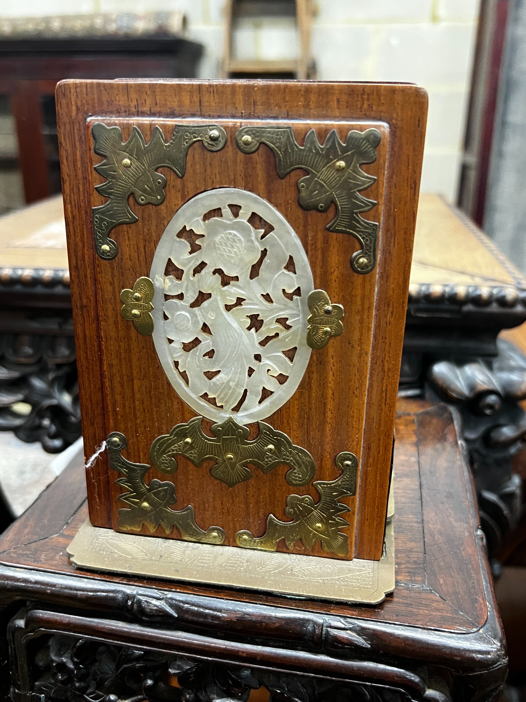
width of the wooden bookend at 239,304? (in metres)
0.101 metres.
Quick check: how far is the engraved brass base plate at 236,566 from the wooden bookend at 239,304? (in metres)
0.086 metres.
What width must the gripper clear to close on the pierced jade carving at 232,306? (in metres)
0.047 metres.
